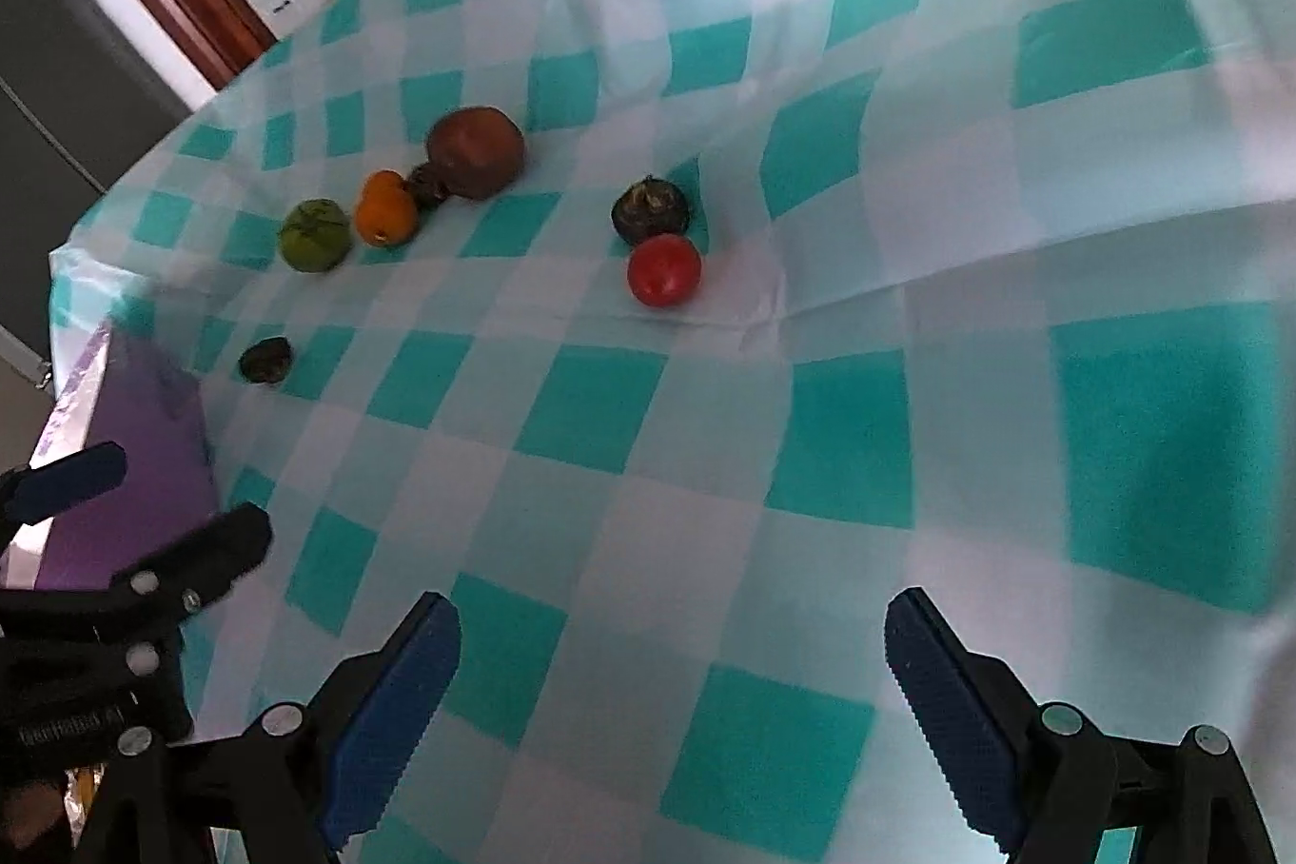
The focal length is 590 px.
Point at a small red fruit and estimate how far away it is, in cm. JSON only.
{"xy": [663, 265], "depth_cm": 24.3}
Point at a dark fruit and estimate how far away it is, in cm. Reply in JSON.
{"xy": [653, 208], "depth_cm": 26.5}
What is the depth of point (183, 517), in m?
0.274
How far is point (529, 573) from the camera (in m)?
0.220
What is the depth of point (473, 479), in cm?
25.1
